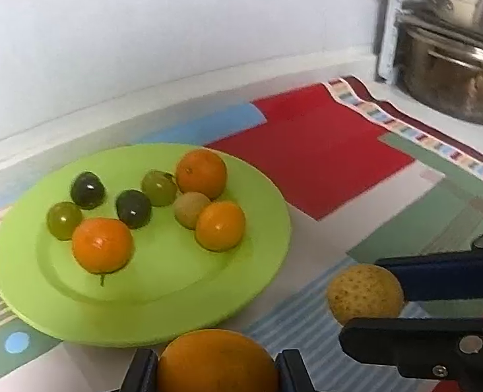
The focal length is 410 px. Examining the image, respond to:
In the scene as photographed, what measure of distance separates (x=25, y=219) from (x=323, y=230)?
232mm

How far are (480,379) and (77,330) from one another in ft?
0.642

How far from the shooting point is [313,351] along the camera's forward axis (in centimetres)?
21.7

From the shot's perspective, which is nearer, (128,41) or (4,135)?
(4,135)

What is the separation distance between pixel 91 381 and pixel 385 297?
16.1cm

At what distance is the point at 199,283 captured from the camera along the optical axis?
0.249 metres

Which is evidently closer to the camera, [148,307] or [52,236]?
[148,307]

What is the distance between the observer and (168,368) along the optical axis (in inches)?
4.10

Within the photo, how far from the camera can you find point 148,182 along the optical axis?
306 millimetres

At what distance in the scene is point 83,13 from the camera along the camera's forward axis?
0.306 m

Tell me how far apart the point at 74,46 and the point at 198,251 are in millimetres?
210

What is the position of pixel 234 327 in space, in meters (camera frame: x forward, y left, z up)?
(0.230, 0.004, -0.077)

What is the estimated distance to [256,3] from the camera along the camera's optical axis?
425 millimetres

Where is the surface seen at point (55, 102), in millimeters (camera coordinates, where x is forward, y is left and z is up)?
(327, 162, 88)

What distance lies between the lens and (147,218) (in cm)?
29.3

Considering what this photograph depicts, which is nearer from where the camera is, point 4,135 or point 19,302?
point 19,302

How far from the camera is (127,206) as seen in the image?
28.4 centimetres

